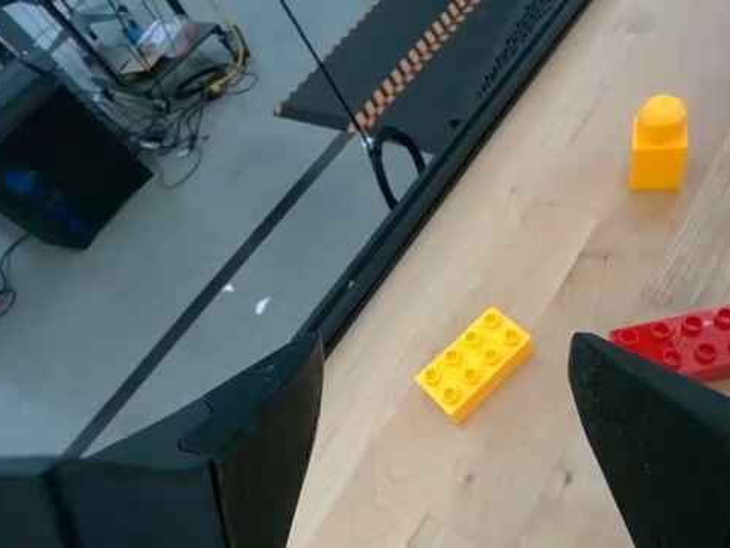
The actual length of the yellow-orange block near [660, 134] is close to 0.060 m.
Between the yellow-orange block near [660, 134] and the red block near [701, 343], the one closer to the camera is the red block.
